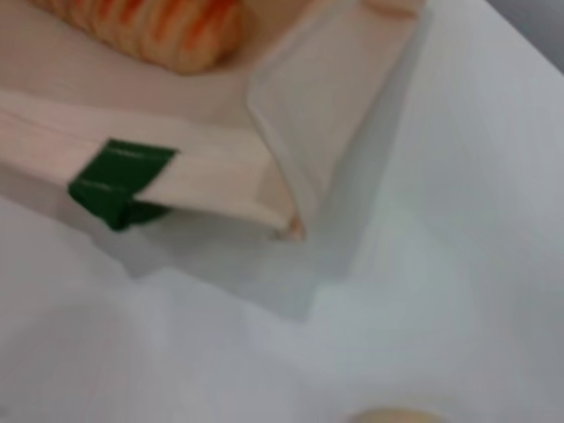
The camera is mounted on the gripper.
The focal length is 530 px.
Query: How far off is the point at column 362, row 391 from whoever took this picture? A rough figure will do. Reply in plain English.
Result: The camera is 8 inches from the point at column 362, row 391.
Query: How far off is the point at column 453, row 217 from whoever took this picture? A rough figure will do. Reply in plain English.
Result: The camera is 10 inches from the point at column 453, row 217.
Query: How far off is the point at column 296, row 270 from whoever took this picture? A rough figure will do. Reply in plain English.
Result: The camera is 9 inches from the point at column 296, row 270.
